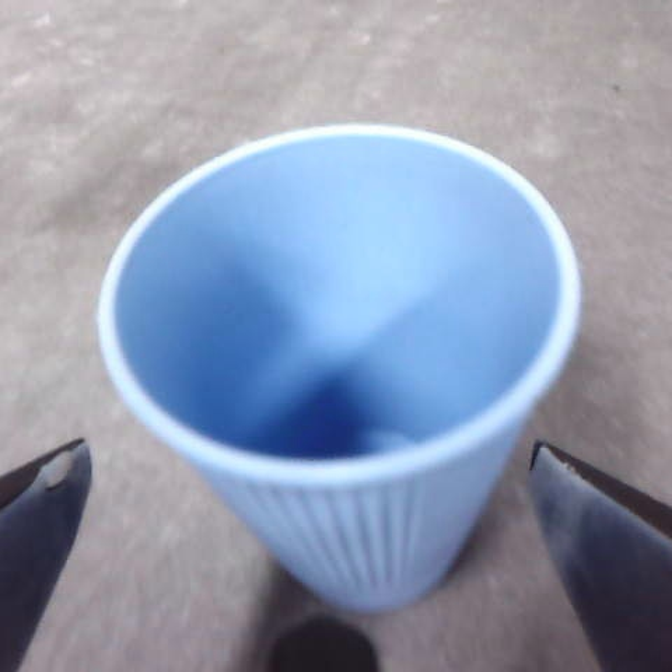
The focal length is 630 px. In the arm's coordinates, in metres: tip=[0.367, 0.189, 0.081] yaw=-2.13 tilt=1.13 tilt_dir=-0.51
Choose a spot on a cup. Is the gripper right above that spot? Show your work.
Cup: at (338, 318)
Spot straight below the gripper: (333, 581)
Error right in the image ≈ 0.006 m
Error up in the image ≈ 0.046 m
Image right, in the arm's axes = (cos(yaw), sin(yaw)) = (cos(-2.13), sin(-2.13)) = (-0.531, -0.848)
Image up, in the arm's axes = (-sin(yaw), cos(yaw)) = (0.848, -0.531)
Move = error right · image right + error up · image up = 0.006 · (-0.531, -0.848) + 0.046 · (0.848, -0.531) = (0.036, -0.030) m
Goal = tip + move = (0.367, 0.189) + (0.036, -0.030) = (0.403, 0.159) m
Length of the move = √(0.036² + (-0.030)²) = 0.047 m
Lined up (within 0.02 m)? 0.047 ≥ 0.02, so no
